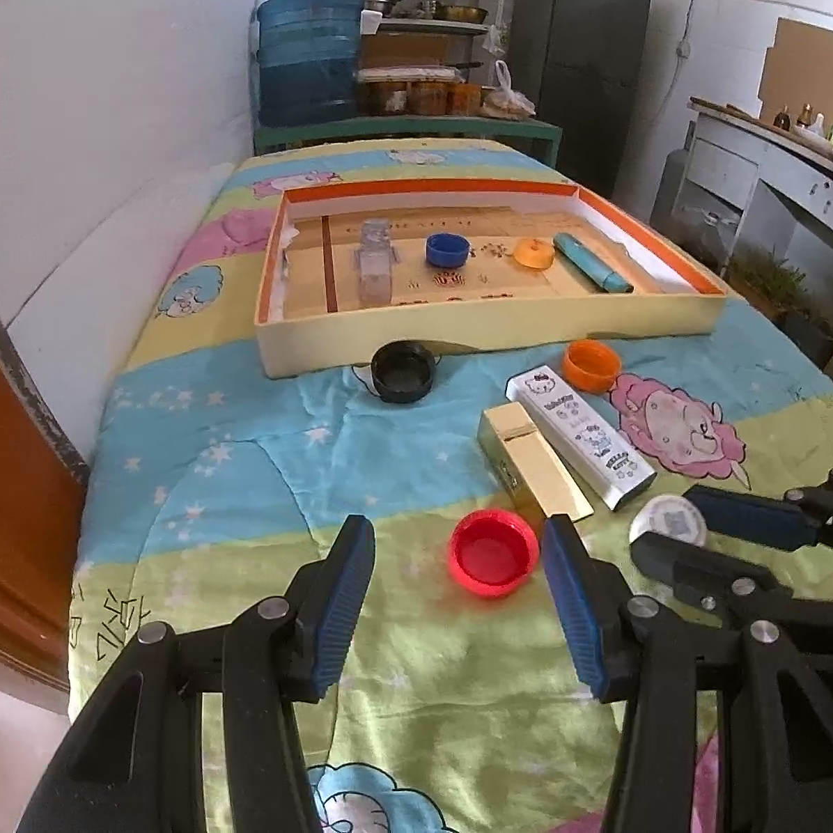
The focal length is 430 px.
Question: If someone pokes the left side of the black lid at [402, 369] from the camera's perspective, does it slide farther or closer with respect to the orange cap at [591, 366]?
Answer: closer

Question: Suppose the image is cut down the middle and the two halves trade places. Would the orange cap at [591, 366] then sit in the right-hand half?
Answer: no

